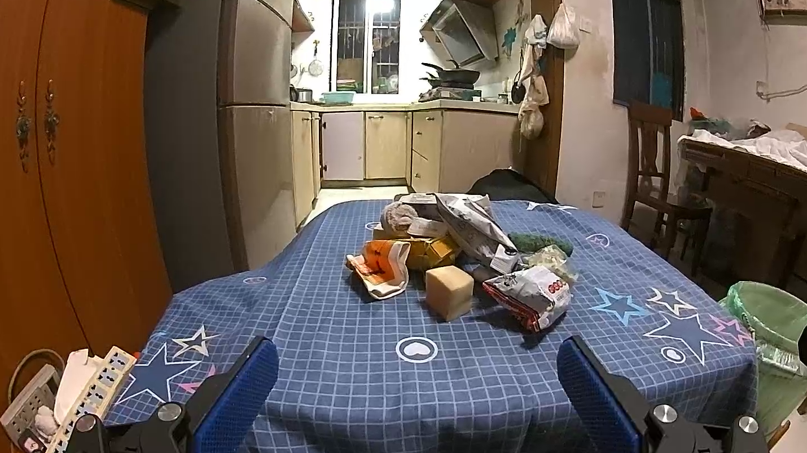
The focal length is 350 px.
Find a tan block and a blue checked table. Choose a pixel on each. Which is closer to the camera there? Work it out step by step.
Tan block: pixel (449, 291), depth ≈ 34.1 cm
Blue checked table: pixel (362, 386), depth ≈ 24.7 cm
Depths: 24.7 < 34.1
Answer: blue checked table
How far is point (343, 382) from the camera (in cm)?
25.0
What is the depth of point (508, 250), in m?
0.392
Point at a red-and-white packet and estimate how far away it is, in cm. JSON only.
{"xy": [528, 296], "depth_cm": 31.6}
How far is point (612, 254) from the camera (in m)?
0.487
